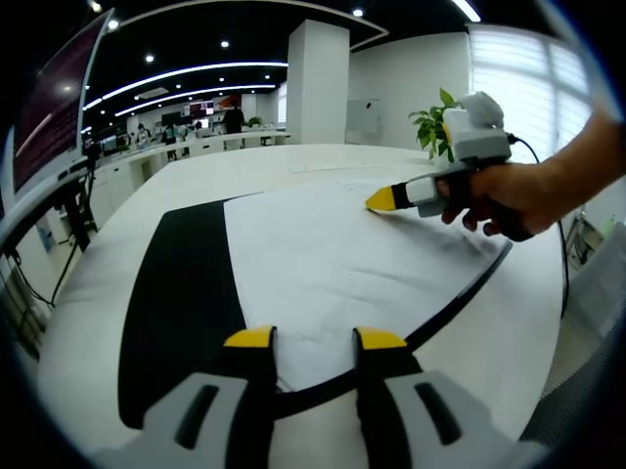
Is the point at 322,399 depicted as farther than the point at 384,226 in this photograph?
No

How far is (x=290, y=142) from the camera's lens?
2.890 m

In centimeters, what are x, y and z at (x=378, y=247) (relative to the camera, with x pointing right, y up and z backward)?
(6.3, -1.4, -19.8)

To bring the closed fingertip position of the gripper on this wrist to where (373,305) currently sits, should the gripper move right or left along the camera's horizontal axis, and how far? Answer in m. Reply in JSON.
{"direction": "right", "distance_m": 0.038}

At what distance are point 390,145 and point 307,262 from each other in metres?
3.275

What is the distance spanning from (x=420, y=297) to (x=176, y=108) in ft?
25.177

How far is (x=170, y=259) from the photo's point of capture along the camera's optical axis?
7.03 inches

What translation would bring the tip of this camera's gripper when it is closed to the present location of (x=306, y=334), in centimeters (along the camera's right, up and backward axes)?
(-0.9, -0.5, -0.3)

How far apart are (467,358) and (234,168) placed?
61.7 cm

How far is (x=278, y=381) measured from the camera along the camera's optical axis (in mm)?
91

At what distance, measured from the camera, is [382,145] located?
3.013 m

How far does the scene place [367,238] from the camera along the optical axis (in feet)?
0.696

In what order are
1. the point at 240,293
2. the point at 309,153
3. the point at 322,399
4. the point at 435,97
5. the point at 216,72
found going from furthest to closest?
1. the point at 216,72
2. the point at 435,97
3. the point at 309,153
4. the point at 240,293
5. the point at 322,399

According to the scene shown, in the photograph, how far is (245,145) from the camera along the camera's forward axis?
4.378 m

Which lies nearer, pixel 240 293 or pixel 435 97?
pixel 240 293

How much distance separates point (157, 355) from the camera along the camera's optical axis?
89mm

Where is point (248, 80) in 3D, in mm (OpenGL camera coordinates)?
(-2140, 4970, -5038)

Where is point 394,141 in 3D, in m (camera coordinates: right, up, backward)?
(1.233, 1.439, -2.788)

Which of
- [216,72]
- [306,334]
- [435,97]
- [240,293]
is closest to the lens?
[306,334]

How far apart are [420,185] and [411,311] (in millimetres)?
120

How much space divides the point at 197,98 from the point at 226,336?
759.6 cm

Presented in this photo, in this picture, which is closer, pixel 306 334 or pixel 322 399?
pixel 322 399

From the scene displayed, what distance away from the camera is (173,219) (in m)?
0.258

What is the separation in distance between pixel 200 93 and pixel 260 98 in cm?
212.7

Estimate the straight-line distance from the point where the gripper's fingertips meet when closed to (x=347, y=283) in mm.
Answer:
51

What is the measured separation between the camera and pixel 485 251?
18.6cm

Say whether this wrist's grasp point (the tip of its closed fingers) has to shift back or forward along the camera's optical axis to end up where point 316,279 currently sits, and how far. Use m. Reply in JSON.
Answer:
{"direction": "forward", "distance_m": 0.047}
